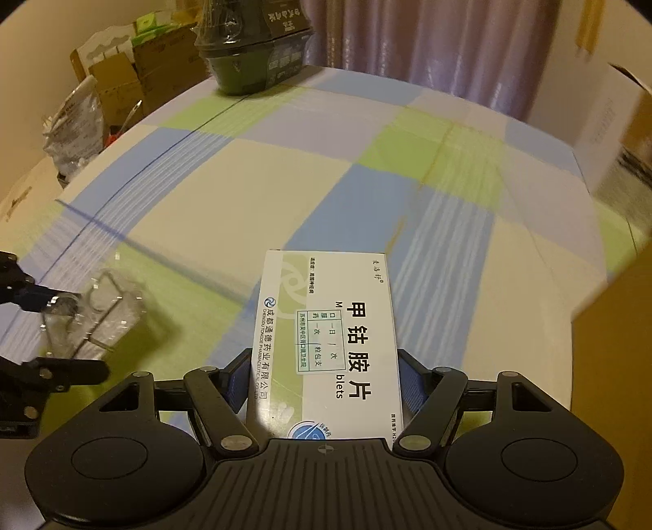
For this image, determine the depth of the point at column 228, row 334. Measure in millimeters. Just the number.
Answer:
184
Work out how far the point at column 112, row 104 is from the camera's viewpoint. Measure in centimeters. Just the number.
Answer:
75.9
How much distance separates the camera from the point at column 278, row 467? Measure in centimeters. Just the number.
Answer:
5.2
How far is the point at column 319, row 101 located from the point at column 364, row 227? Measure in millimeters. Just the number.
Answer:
245
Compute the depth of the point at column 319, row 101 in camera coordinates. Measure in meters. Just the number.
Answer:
0.363
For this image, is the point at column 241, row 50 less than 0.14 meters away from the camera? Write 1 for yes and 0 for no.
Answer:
0
